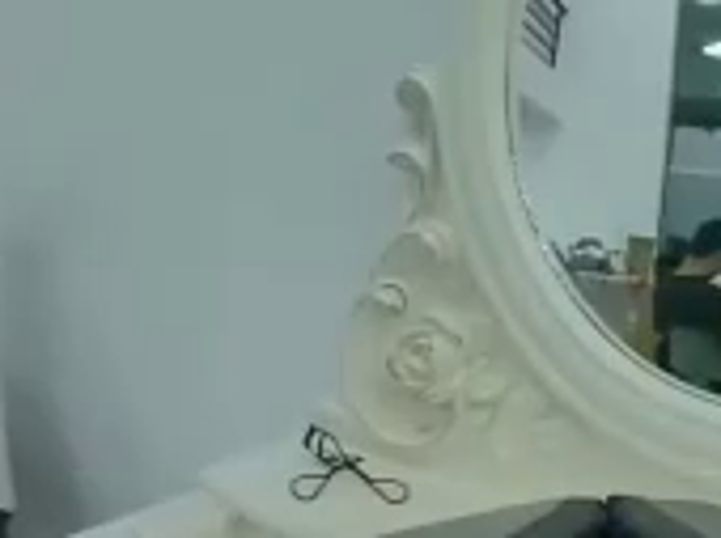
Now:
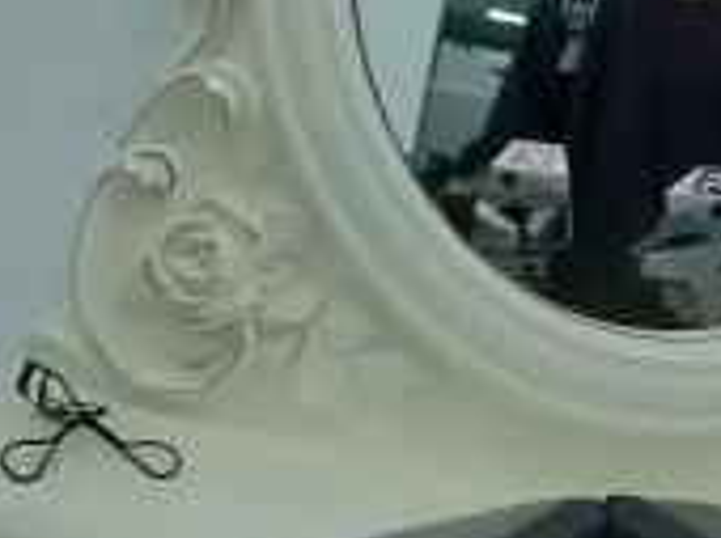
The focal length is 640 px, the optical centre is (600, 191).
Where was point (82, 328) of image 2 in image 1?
[348, 404]
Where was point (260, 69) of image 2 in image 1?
[454, 224]
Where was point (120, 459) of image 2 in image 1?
[368, 490]
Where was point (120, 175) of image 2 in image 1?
[370, 301]
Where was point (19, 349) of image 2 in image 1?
[307, 418]
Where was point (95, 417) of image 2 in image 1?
[354, 463]
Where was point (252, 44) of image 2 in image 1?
[448, 207]
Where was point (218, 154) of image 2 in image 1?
[433, 284]
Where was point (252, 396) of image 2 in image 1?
[461, 450]
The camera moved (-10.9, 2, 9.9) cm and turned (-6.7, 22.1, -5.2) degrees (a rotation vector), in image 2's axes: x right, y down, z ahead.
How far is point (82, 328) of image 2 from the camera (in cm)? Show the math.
In image 1: (348, 404)
Lens distortion: too large to triangulate
Depth ≈ 30.6 cm
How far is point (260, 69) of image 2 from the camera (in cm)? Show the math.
In image 1: (454, 224)
Lens distortion: too large to triangulate
Depth ≈ 31.8 cm
